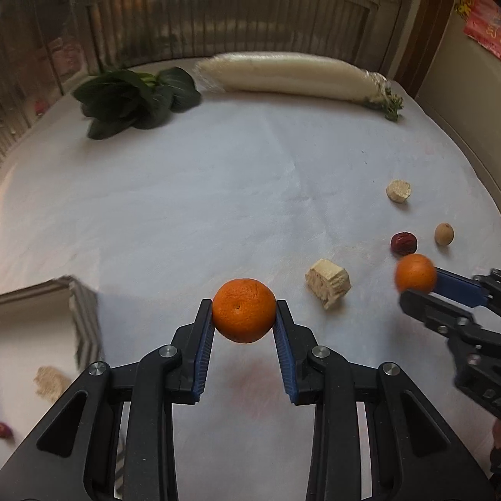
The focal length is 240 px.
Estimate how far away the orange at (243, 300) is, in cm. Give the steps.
True size ~ 3.1 cm
Endpoints: (243, 278), (243, 343)
Apparent size = 343 - 278 = 65 px
Depth = focal length * true size / apparent size = 240 * 3.1 / 65 = 11.4 cm
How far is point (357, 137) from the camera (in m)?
0.262
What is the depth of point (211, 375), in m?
0.140
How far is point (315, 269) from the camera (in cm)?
15.5
